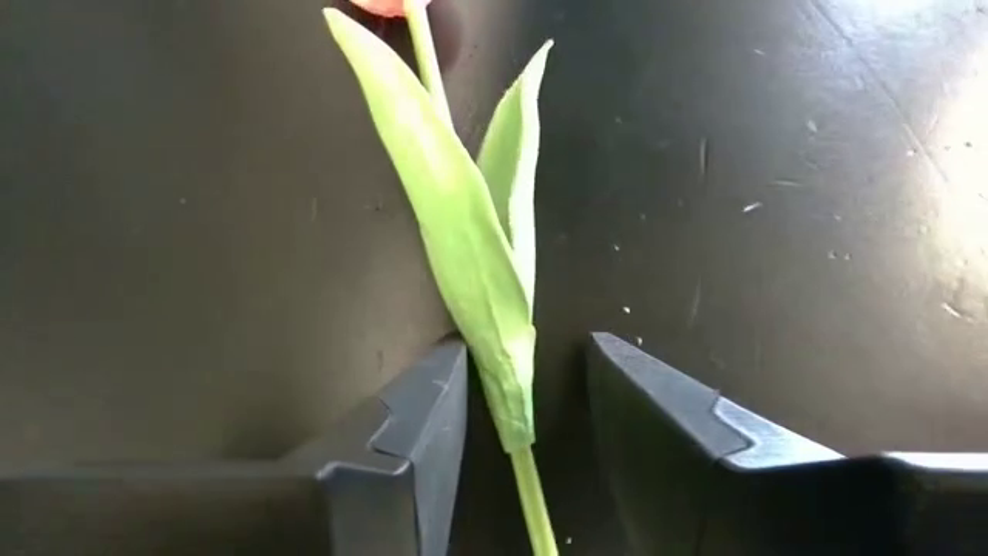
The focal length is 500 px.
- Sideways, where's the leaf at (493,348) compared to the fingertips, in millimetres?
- 10 millimetres to the left or so.
